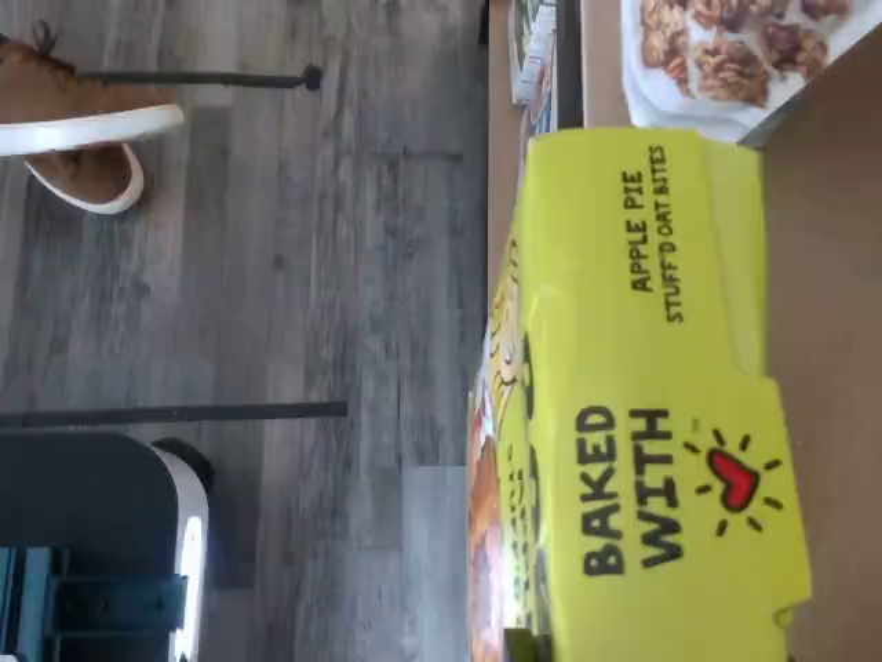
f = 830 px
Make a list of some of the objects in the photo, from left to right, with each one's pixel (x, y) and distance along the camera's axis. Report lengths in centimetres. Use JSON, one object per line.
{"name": "brown shoe", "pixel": [44, 106], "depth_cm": 95.1}
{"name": "brown shoe", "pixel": [108, 179], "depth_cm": 107.9}

